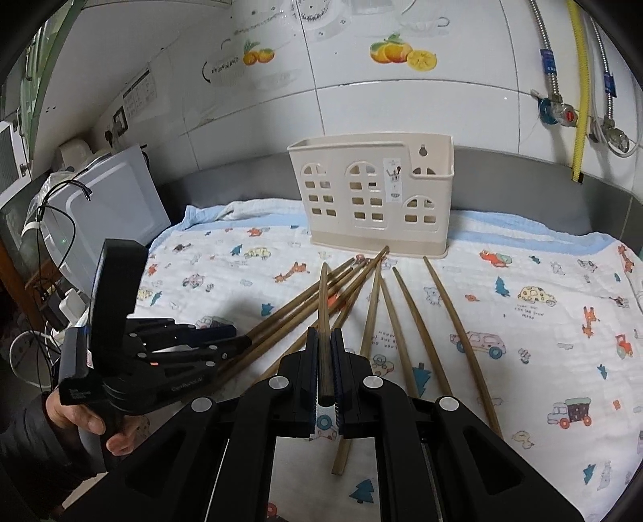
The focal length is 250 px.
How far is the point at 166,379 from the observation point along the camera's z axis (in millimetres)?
124

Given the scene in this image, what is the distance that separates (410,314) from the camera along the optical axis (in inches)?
8.92

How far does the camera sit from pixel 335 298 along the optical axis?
0.865 ft

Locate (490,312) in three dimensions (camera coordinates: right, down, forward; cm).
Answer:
(17.0, 3.9, 20.4)

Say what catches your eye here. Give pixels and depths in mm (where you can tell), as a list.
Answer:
- white appliance (105, 205)
- holder (374, 193): 262 mm
- cloth (543, 321)

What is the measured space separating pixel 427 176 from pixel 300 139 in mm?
265

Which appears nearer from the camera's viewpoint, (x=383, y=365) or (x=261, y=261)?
(x=383, y=365)

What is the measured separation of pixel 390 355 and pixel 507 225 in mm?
300

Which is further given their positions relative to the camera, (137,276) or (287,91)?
(287,91)

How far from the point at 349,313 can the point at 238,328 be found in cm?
12.0

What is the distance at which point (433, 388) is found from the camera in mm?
164

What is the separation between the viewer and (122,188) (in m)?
0.402

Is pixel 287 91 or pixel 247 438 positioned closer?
pixel 247 438

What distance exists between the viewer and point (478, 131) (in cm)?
27.7

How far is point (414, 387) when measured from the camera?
166 mm

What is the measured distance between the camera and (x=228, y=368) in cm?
21.1

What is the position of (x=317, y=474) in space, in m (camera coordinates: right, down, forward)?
(-0.002, 0.140, 0.130)

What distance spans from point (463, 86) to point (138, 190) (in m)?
0.681
